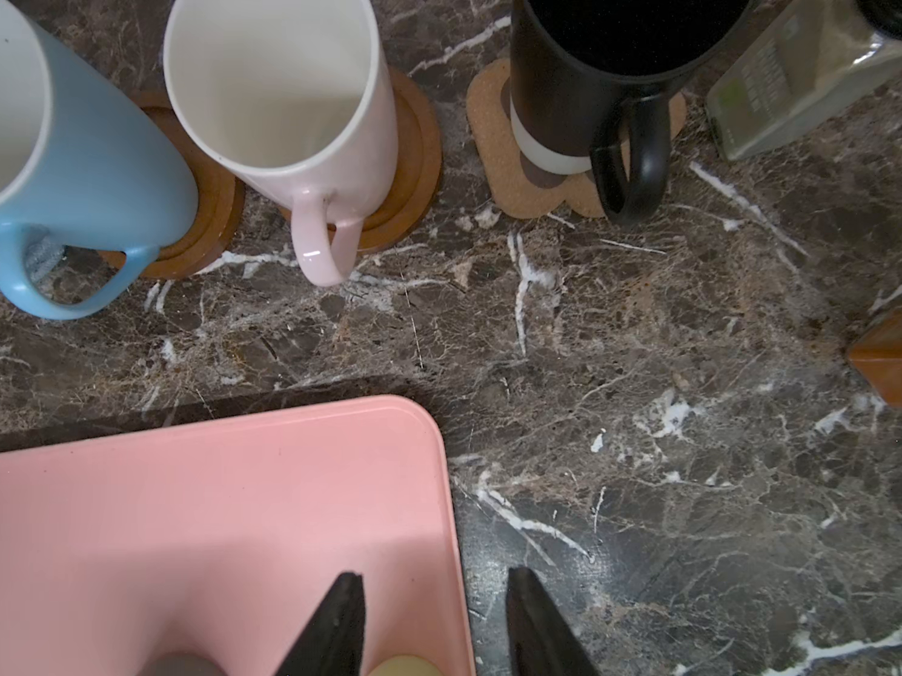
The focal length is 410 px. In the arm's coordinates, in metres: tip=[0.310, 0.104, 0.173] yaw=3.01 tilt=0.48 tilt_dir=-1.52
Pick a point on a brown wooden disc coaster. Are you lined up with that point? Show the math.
Brown wooden disc coaster: at (390, 223)
Going straight down, the gripper lands at: (457, 448)
Gap right in the image ≈ -0.039 m
Gap up in the image ≈ 0.129 m
Image right, in the arm's axes = (cos(yaw), sin(yaw)) = (cos(3.01), sin(3.01)) = (-0.991, 0.131)
Image up, in the arm's axes = (-sin(yaw), cos(yaw)) = (-0.131, -0.991)
Move = gap right * image right + gap up * image up = -0.039 * (-0.991, 0.131) + 0.129 * (-0.131, -0.991) = (0.022, -0.133) m
New position = tip + move = (0.310, 0.104) + (0.022, -0.133) = (0.332, -0.029) m
Length of the move = sqrt(0.022^2 + (-0.133)^2) = 0.135 m
Lined up (within 0.02 m)? 0.135 >= 0.02, so no
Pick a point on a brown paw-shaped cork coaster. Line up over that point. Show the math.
Brown paw-shaped cork coaster: at (527, 190)
Going straight down, the gripper lands at: (457, 448)
Gap right in the image ≈ 0.043 m
Gap up in the image ≈ 0.147 m
Image right, in the arm's axes = (cos(yaw), sin(yaw)) = (cos(3.01), sin(3.01)) = (-0.991, 0.131)
Image up, in the arm's axes = (-sin(yaw), cos(yaw)) = (-0.131, -0.991)
Move = gap right * image right + gap up * image up = 0.043 * (-0.991, 0.131) + 0.147 * (-0.131, -0.991) = (-0.062, -0.140) m
New position = tip + move = (0.310, 0.104) + (-0.062, -0.140) = (0.248, -0.036) m
Length of the move = sqrt((-0.062)^2 + (-0.140)^2) = 0.153 m
Lined up before the move (within 0.02 m)? 0.153 >= 0.02, so no
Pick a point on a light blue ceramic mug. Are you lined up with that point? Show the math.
Light blue ceramic mug: at (2, 137)
Going straight down, the gripper lands at: (457, 448)
Gap right in the image ≈ -0.218 m
Gap up in the image ≈ 0.155 m
Image right, in the arm's axes = (cos(yaw), sin(yaw)) = (cos(3.01), sin(3.01)) = (-0.991, 0.131)
Image up, in the arm's axes = (-sin(yaw), cos(yaw)) = (-0.131, -0.991)
Move = gap right * image right + gap up * image up = -0.218 * (-0.991, 0.131) + 0.155 * (-0.131, -0.991) = (0.196, -0.182) m
New position = tip + move = (0.310, 0.104) + (0.196, -0.182) = (0.506, -0.078) m
Length of the move = sqrt(0.196^2 + (-0.182)^2) = 0.267 m
Lined up (within 0.02 m)? 0.267 >= 0.02, so no
